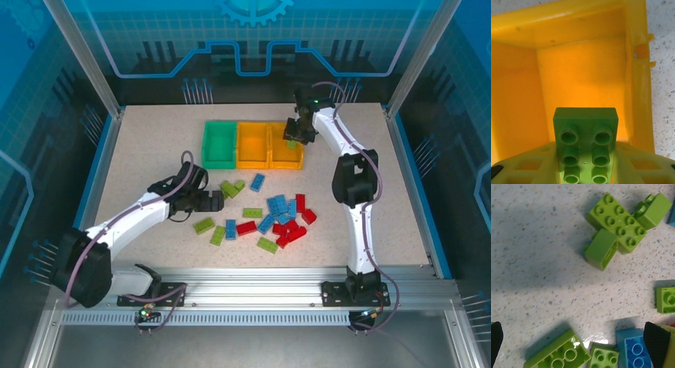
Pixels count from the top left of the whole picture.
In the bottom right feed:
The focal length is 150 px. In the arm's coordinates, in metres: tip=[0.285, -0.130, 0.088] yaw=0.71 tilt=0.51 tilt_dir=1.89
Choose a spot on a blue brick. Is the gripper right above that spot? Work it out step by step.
Blue brick: at (632, 351)
Where the gripper would land: (559, 306)
Gap right in the image: about 0.078 m
Gap up in the image: about -0.049 m
Image right, in the arm's axes = (cos(yaw), sin(yaw)) = (cos(0.71), sin(0.71)) = (0.758, 0.652)
Image up, in the arm's axes = (-sin(yaw), cos(yaw)) = (-0.652, 0.758)
Move = gap right * image right + gap up * image up = 0.078 * (0.758, 0.652) + (-0.049) * (-0.652, 0.758) = (0.091, 0.014) m
New position = tip + move = (0.285, -0.130) + (0.091, 0.014) = (0.376, -0.116) m
Distance to move = sqrt(0.091^2 + 0.014^2) = 0.092 m
Lined up (within 0.02 m)? 0.092 >= 0.02, so no
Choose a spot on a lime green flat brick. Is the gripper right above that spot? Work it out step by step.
Lime green flat brick: at (557, 354)
Where the gripper would land: (559, 306)
Gap right in the image: about -0.004 m
Gap up in the image: about -0.047 m
Image right, in the arm's axes = (cos(yaw), sin(yaw)) = (cos(0.71), sin(0.71)) = (0.758, 0.652)
Image up, in the arm's axes = (-sin(yaw), cos(yaw)) = (-0.652, 0.758)
Move = gap right * image right + gap up * image up = -0.004 * (0.758, 0.652) + (-0.047) * (-0.652, 0.758) = (0.028, -0.038) m
New position = tip + move = (0.285, -0.130) + (0.028, -0.038) = (0.313, -0.168) m
Distance to move = sqrt(0.028^2 + (-0.038)^2) = 0.047 m
Lined up (within 0.02 m)? 0.047 >= 0.02, so no
